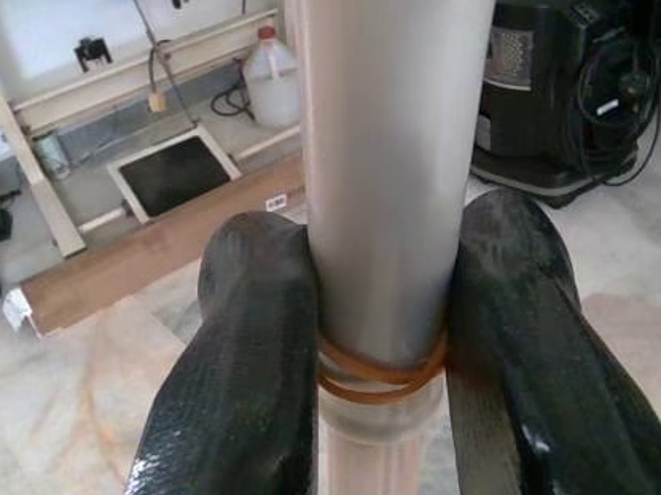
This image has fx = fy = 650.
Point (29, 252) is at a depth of 143 centimetres.
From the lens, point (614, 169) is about 123 centimetres away.
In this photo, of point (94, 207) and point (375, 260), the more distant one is point (94, 207).
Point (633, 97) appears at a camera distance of 114 centimetres.
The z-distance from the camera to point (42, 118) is 146 centimetres.
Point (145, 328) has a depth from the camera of 120 centimetres.
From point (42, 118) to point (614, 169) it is 123 centimetres.
